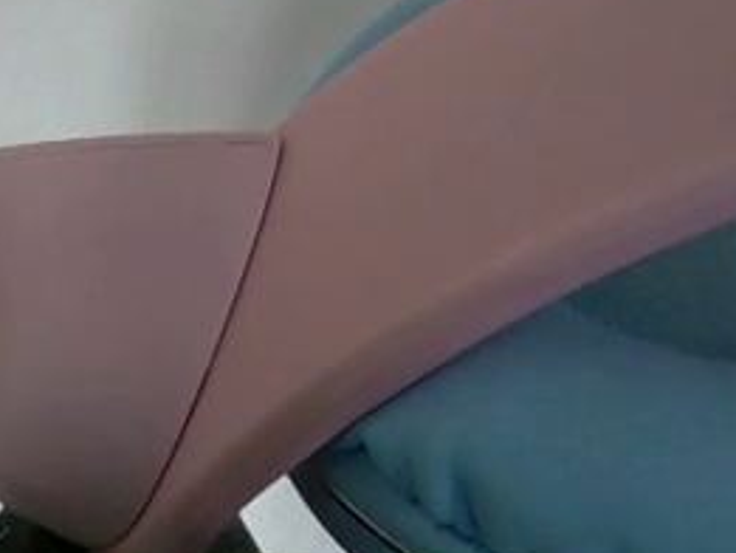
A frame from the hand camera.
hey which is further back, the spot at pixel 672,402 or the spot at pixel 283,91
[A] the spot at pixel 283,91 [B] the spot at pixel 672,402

A

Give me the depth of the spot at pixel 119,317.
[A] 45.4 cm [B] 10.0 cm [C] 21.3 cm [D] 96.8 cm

B

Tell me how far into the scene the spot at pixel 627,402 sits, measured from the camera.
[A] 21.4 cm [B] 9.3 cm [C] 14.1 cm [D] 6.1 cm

B

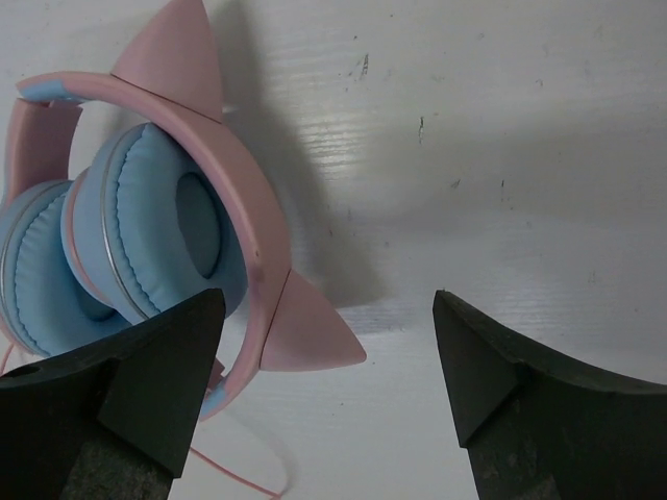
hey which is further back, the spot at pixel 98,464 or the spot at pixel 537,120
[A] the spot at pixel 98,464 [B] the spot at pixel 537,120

B

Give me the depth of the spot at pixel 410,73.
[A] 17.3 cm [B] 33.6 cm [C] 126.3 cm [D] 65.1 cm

A

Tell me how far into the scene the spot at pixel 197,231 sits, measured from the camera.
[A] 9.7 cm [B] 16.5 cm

B

